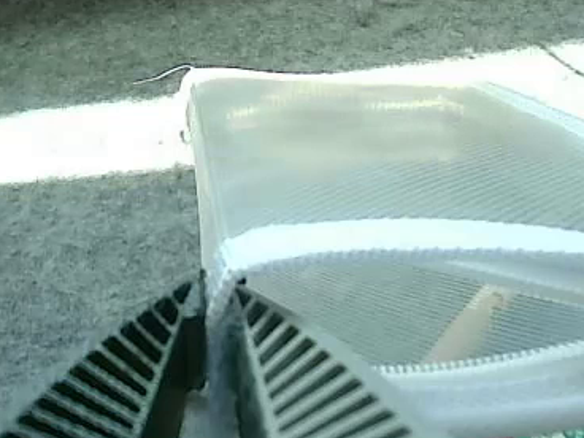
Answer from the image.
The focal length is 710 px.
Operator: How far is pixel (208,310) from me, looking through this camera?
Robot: Its depth is about 12.9 centimeters.
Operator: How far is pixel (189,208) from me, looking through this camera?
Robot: Its depth is about 29.1 centimeters.
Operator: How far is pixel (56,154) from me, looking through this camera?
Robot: Its depth is about 31.1 centimeters.
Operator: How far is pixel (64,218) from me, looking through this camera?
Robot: Its depth is about 28.9 centimeters.
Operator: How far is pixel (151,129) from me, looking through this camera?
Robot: Its depth is about 32.0 centimeters.
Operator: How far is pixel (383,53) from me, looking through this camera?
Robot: Its depth is about 34.9 centimeters.
